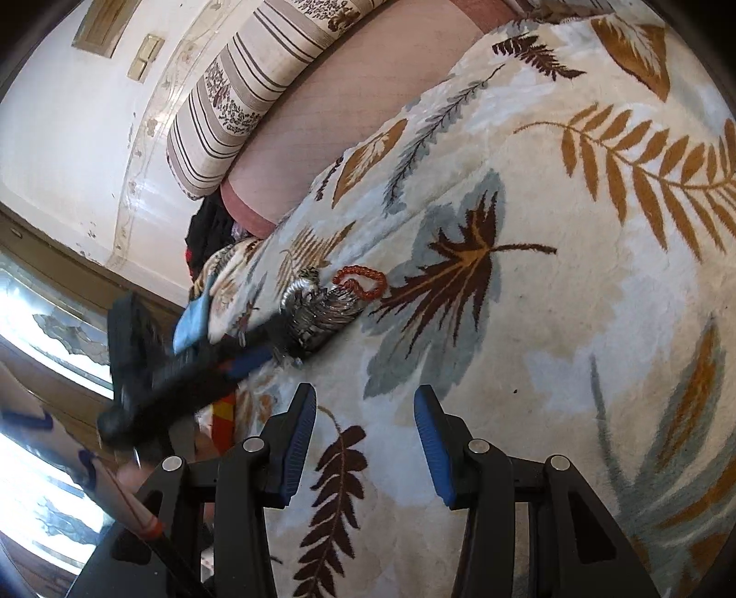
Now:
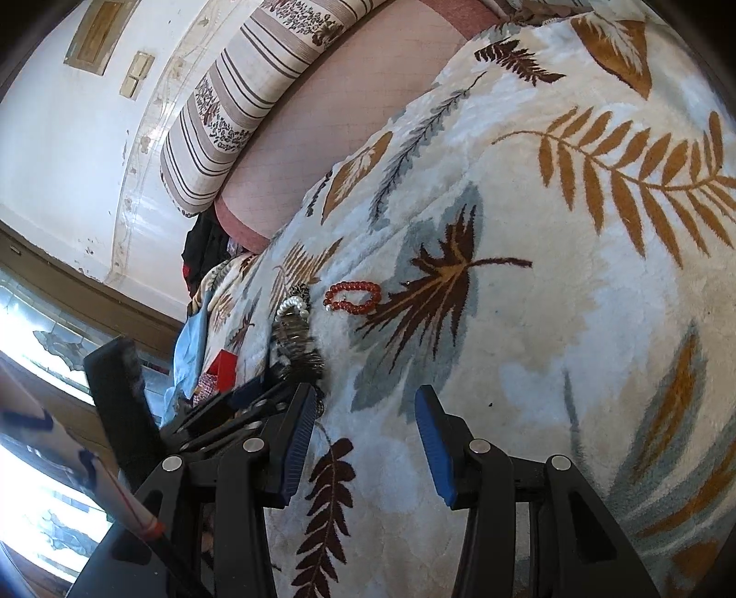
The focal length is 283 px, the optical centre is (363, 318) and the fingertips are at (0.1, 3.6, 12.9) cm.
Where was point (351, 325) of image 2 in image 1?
[364, 309]
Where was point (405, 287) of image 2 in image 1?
[422, 271]
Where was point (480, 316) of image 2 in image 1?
[504, 301]
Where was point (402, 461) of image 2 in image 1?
[418, 450]
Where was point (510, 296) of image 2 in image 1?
[535, 282]
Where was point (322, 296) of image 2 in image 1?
[331, 279]
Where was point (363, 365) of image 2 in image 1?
[377, 349]
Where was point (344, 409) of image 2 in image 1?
[356, 395]
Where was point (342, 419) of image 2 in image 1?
[353, 405]
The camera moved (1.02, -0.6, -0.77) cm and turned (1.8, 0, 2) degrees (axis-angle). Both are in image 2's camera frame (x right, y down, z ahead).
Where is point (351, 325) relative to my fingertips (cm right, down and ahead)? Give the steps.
Same point in image 1: (364, 309)
Lens distortion: small
With the camera's turn undone = (364, 309) rotated by (-1.8, 0, -2) degrees = (364, 318)
Disparity in x = 364 - 351 = 13 px
Pixels from centre = 364 - 363 = 1 px
Depth = (focal length × move right - pixels from centre × move ahead) / disparity = (283 × 1.02 - 1 × (-0.77)) / 13 = (288.66 - (-0.77)) / 13 = 289.43 / 13 = 22.3 cm
Right of the camera = (x - centre x) × depth / focal length = (351 - 363) × 22.3 / 283 = -0.9 cm
Down from the camera = (y - centre y) × depth / focal length = (325 - 318) × 22.3 / 283 = 0.6 cm
From the fingertips = (right, down, depth) - fingertips = (-0.9, 0.6, 22.3) - (0.1, 3.6, 12.9) = (-1.0, -3.0, 9.4) cm
Between the fingers? no
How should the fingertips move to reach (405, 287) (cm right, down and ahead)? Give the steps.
Same point in image 1: (422, 271)
Lens distortion: too large to triangulate
Estimated depth ≈ 19.9 cm
Right of the camera = (x - centre x) × depth / focal length = (405 - 363) × 19.9 / 283 = 3.0 cm
Down from the camera = (y - centre y) × depth / focal length = (287 - 318) × 19.9 / 283 = -2.2 cm
From the fingertips = (right, down, depth) - fingertips = (3.0, -2.2, 19.9) - (0.1, 3.6, 12.9) = (2.9, -5.8, 7.0) cm
Between the fingers? no
